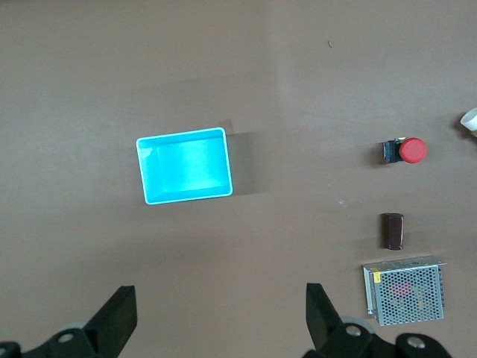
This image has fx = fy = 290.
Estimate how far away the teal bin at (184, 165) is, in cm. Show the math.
Actual size ≈ 15.1 cm
Edges: (141, 172), (228, 160)
Size in the image = √((228 - 141)² + (172 - 160)²) = 88 px
Depth = focal length × actual size / size in the image = 290 × 15.1 / 88 = 49.8 cm
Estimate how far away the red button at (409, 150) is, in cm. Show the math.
Actual size ≈ 4.0 cm
Edges: (399, 150), (426, 150)
Size in the image = 426 - 399 = 27 px
Depth = focal length × actual size / size in the image = 290 × 4.0 / 27 = 43.0 cm
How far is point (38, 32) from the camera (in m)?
0.52
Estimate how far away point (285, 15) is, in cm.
49.6
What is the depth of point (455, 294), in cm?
52.4
